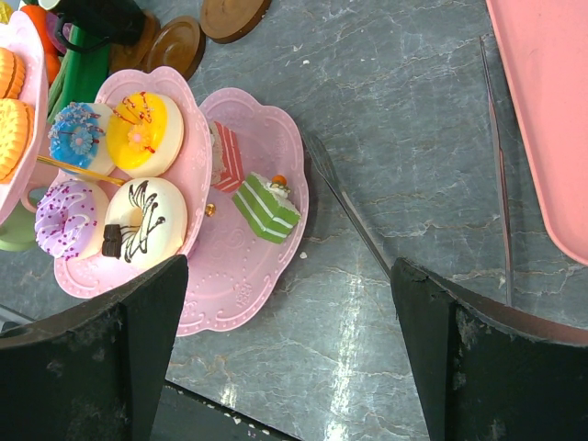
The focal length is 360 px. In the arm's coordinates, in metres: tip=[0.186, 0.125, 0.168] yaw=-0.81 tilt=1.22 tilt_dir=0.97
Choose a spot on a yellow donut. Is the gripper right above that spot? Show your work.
Yellow donut: pixel (145, 124)
Where the gripper would land: (391, 291)
Offset right in the picture ≈ -0.132 m
Offset up in the picture ≈ 0.118 m
Picture right, in the arm's axes = (cos(yaw), sin(yaw)) = (cos(-0.81), sin(-0.81)) = (0.689, -0.724)
Picture up, in the arm's axes = (-sin(yaw), cos(yaw)) = (0.724, 0.689)
Move = offset right × picture right + offset up × picture up = -0.132 × (0.689, -0.724) + 0.118 × (0.724, 0.689) = (-0.006, 0.177) m
Target = tip + move = (0.186, 0.125) + (-0.006, 0.177) = (0.180, 0.302) m
Length of the move = √((-0.006)² + 0.177²) = 0.177 m
Lined up (within 0.02 m)? 0.177 ≥ 0.02, so no
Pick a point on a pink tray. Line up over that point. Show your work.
Pink tray: pixel (542, 36)
Where the gripper would land: (391, 291)
Offset right in the picture ≈ 0.131 m
Offset up in the picture ≈ 0.178 m
Picture right, in the arm's axes = (cos(yaw), sin(yaw)) = (cos(-0.81), sin(-0.81)) = (0.689, -0.724)
Picture up, in the arm's axes = (-sin(yaw), cos(yaw)) = (0.724, 0.689)
Move = offset right × picture right + offset up × picture up = 0.131 × (0.689, -0.724) + 0.178 × (0.724, 0.689) = (0.219, 0.028) m
Target = tip + move = (0.186, 0.125) + (0.219, 0.028) = (0.405, 0.153) m
Length of the move = √(0.219² + 0.028²) = 0.221 m
Already lined up (within 0.02 m)? 0.221 ≥ 0.02, so no
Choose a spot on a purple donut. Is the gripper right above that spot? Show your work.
Purple donut: pixel (72, 207)
Where the gripper would land: (391, 291)
Offset right in the picture ≈ -0.213 m
Offset up in the picture ≈ 0.069 m
Picture right, in the arm's axes = (cos(yaw), sin(yaw)) = (cos(-0.81), sin(-0.81)) = (0.689, -0.724)
Picture up, in the arm's axes = (-sin(yaw), cos(yaw)) = (0.724, 0.689)
Move = offset right × picture right + offset up × picture up = -0.213 × (0.689, -0.724) + 0.069 × (0.724, 0.689) = (-0.097, 0.202) m
Target = tip + move = (0.186, 0.125) + (-0.097, 0.202) = (0.089, 0.327) m
Length of the move = √((-0.097)² + 0.202²) = 0.224 m
Lined up (within 0.02 m)? 0.224 ≥ 0.02, so no
